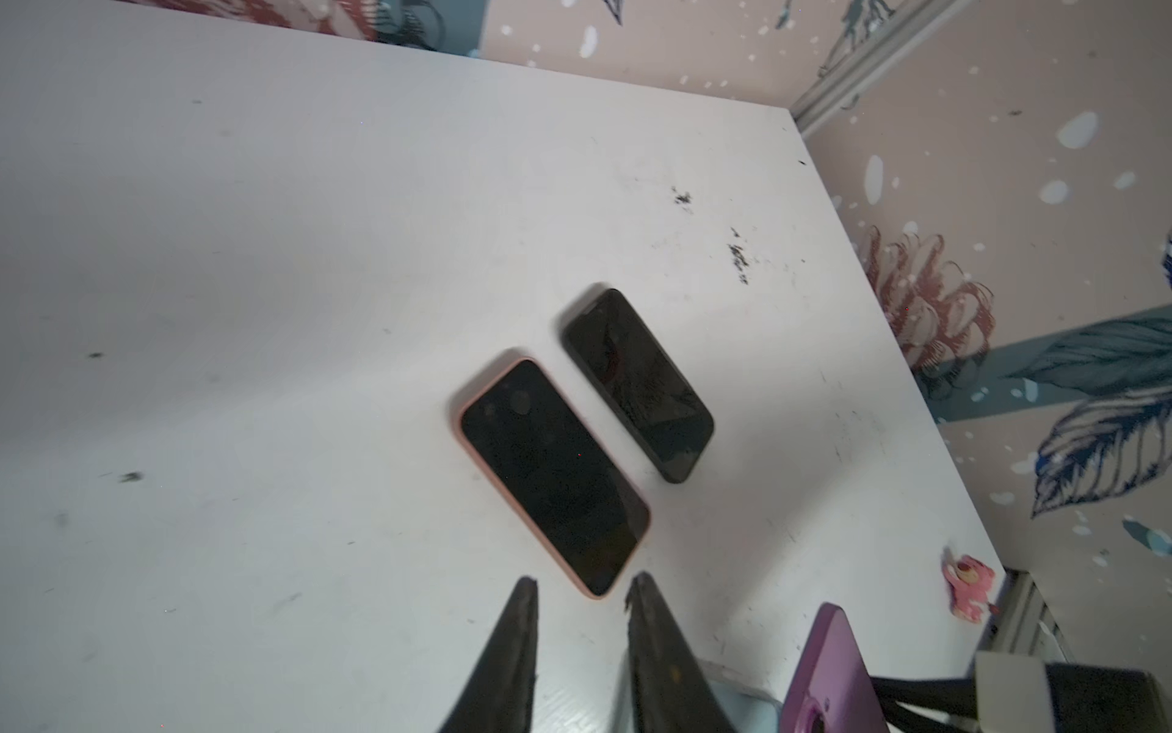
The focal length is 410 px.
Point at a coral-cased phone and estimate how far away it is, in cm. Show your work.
Location: (551, 476)
Endpoints: (485, 385), (625, 563)
Span in the image = sqrt((625 - 485)**2 + (563 - 385)**2) = 226 px
Actual span ~ 14.8 cm
Distance from the camera = focal length * actual span / span in the image = 410 * 14.8 / 226 = 26.8 cm
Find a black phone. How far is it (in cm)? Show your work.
Location: (636, 383)
Endpoints: (584, 309), (698, 457)
Span in the image = sqrt((698 - 584)**2 + (457 - 309)**2) = 187 px
Actual span ~ 14.9 cm
Distance from the camera = focal length * actual span / span in the image = 410 * 14.9 / 187 = 32.7 cm
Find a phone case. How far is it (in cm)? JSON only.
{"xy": [742, 697], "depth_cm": 30.6}
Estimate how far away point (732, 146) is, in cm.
53.5
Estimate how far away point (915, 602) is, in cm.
44.3
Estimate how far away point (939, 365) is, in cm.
62.1
